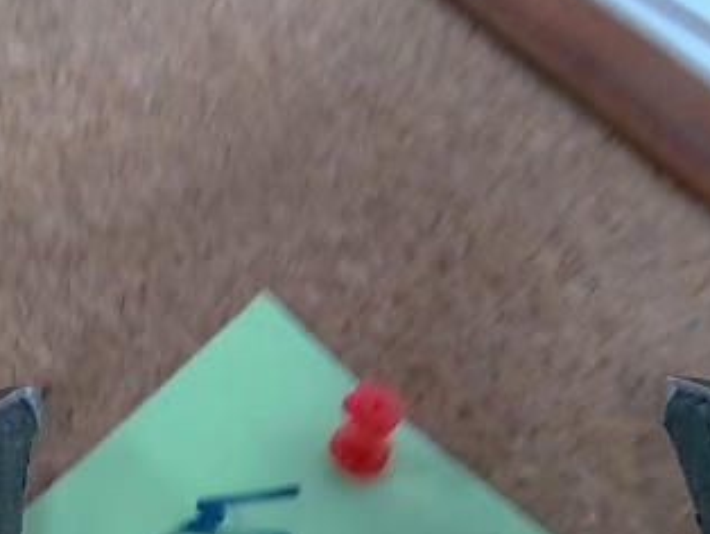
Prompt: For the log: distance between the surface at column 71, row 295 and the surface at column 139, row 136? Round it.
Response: Straight line: 1 inch.

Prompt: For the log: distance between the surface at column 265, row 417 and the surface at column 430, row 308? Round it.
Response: Straight line: 1 inch.

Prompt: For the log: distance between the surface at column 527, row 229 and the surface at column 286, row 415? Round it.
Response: Straight line: 2 inches.

